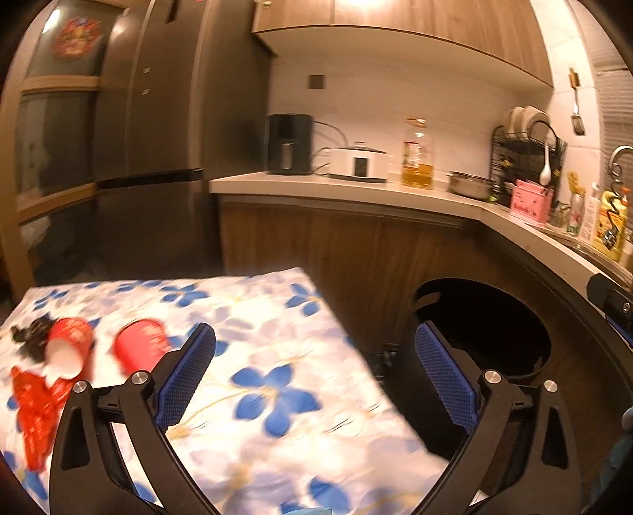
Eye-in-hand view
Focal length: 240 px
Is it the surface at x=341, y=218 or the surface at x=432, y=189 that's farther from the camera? The surface at x=432, y=189.
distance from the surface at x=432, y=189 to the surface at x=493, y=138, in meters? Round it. 0.61 metres.
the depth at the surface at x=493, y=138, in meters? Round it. 0.99 metres.
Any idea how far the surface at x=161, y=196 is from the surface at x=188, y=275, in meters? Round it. 0.32 metres.
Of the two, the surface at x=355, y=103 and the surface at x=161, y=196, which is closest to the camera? The surface at x=161, y=196.
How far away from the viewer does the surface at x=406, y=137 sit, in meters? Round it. 0.99 metres.
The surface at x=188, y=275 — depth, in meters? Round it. 0.87 metres.
